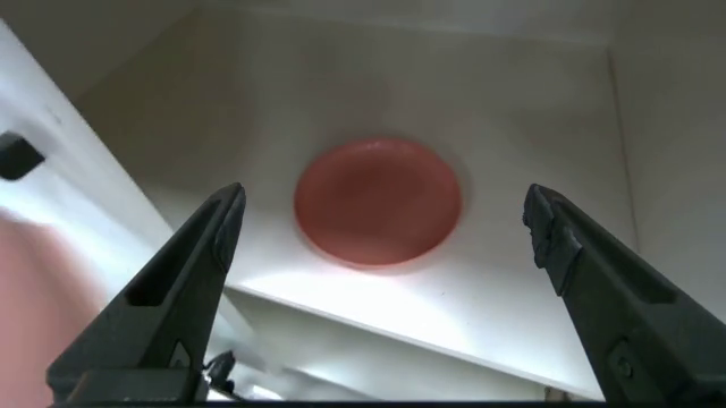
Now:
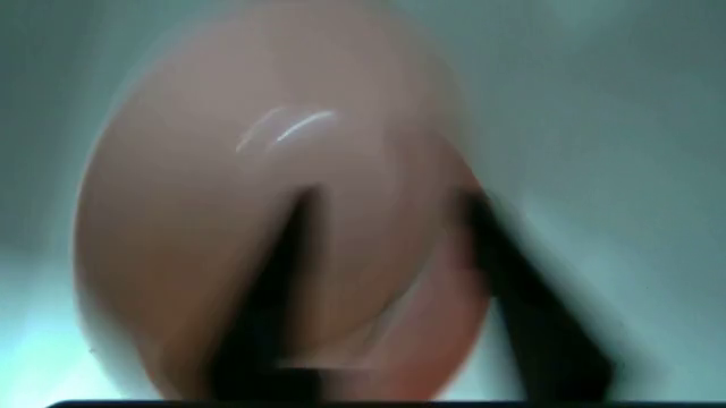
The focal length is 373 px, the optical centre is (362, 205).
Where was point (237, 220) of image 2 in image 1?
[353, 181]
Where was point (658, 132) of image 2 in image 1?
[534, 163]
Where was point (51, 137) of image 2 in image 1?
[242, 140]
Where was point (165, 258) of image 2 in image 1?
[321, 193]
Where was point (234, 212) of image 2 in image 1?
[352, 178]
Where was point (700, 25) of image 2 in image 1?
[554, 126]
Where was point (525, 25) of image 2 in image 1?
[485, 117]
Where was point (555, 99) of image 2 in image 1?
[495, 147]
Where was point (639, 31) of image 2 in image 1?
[532, 125]
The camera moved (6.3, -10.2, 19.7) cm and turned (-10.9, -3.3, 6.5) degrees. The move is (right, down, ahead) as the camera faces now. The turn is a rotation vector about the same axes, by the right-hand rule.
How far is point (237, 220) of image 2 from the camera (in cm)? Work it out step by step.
Same point in image 1: (353, 181)
Lens distortion: small
Corrected for the turn = (353, 181) rotated by (10.9, 3.3, -6.5) degrees = (368, 108)
Disparity in x = 368 - 237 = 131 px
Pixels from centre = 368 - 362 = 6 px
Depth = (focal length * move right - pixels from centre * move ahead) / disparity = (373 * 6.3 - 6 * 19.7) / 131 = (2349.9 - 118.2) / 131 = 2231.7 / 131 = 17.0 cm
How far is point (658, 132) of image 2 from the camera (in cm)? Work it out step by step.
Same point in image 1: (534, 163)
Lens distortion: small
Corrected for the turn = (534, 163) rotated by (10.9, 3.3, -6.5) degrees = (559, 64)
Disparity in x = 559 - 658 = -99 px
Pixels from centre = 559 - 362 = 197 px
Depth = (focal length * move right - pixels from centre * move ahead) / disparity = (373 * 6.3 - 197 * 19.7) / (-99) = (2349.9 - 3880.9) / (-99) = -1531 / (-99) = 15.5 cm
